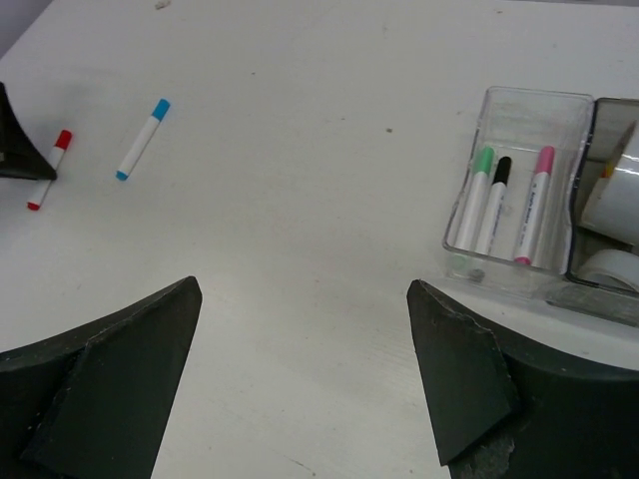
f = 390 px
Between the surface at (74,263) and the surface at (482,377), the lens is nearest to the surface at (482,377).
The surface at (492,418) and the surface at (331,361) sit about 258 millimeters from each other.
Judging by eye, the surface at (331,361) is 328 millimeters from the camera.
The estimated distance from the surface at (418,275) to the surface at (482,377) is 263 millimeters.
When the surface at (418,275) and the surface at (111,237) are compared by distance to the camera, the closer is the surface at (418,275).
